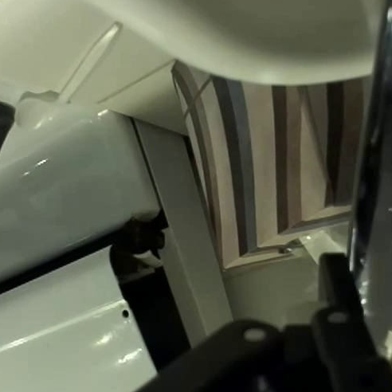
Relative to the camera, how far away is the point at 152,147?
1.495 feet

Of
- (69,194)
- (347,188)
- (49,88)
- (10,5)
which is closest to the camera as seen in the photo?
(347,188)

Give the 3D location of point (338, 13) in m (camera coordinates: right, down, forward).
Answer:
(0.038, -0.049, 0.154)

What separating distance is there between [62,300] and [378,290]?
0.926 feet

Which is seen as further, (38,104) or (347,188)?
(38,104)

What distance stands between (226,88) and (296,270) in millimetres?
199

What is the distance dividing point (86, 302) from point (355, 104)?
215mm

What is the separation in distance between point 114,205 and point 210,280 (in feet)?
0.304

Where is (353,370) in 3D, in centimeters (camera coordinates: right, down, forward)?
(2.7, 3.0, 9.6)

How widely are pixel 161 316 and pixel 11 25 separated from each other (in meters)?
0.203

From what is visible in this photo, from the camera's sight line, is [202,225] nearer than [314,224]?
No

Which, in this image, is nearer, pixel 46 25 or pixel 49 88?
pixel 46 25

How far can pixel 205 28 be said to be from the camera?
0.132m

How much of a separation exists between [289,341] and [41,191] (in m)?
0.382

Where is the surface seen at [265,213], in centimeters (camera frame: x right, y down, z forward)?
(3.6, 0.9, 29.8)

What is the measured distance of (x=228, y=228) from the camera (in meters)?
0.334

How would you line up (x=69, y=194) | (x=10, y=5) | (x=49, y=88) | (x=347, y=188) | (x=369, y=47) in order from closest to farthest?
(x=369, y=47) → (x=347, y=188) → (x=10, y=5) → (x=49, y=88) → (x=69, y=194)

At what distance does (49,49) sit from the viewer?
0.342m

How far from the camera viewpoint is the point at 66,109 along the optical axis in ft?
1.353

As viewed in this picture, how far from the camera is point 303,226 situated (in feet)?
0.888

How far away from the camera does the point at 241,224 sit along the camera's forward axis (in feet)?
1.049

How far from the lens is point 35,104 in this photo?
0.407 m

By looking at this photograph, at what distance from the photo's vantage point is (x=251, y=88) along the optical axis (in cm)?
29.8
